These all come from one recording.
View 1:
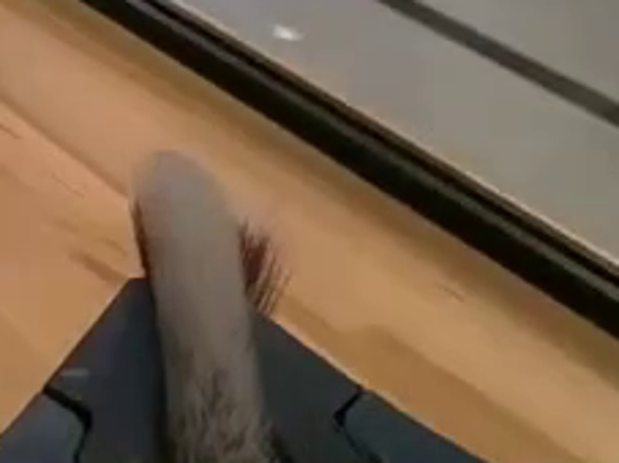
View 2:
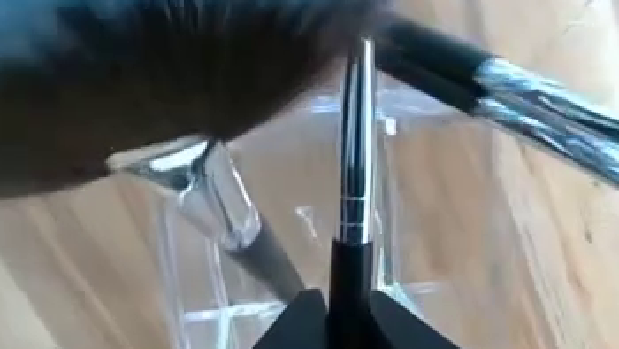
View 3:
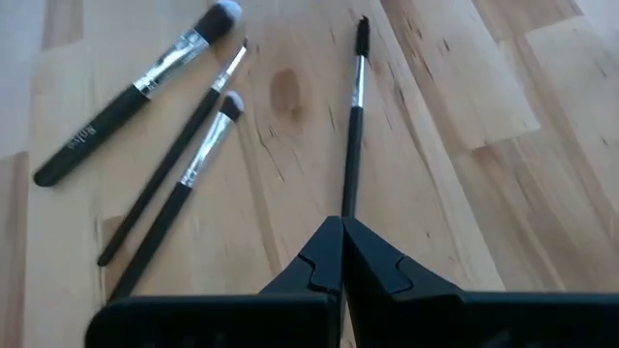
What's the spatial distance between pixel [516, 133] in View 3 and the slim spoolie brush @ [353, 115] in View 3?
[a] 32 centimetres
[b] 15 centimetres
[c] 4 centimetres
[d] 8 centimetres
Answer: [d]
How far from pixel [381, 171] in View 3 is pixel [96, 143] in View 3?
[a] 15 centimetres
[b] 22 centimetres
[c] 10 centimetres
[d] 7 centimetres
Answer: [a]
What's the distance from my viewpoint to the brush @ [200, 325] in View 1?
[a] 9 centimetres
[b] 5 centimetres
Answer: [a]
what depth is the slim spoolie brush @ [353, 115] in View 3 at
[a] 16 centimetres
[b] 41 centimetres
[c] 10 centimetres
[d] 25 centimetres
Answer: [a]
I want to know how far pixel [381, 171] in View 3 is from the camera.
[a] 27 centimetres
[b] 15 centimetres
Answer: [b]
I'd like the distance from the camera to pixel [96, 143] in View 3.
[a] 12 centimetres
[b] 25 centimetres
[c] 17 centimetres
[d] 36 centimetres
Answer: [c]
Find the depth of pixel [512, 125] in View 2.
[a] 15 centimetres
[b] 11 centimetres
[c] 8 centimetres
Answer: [b]
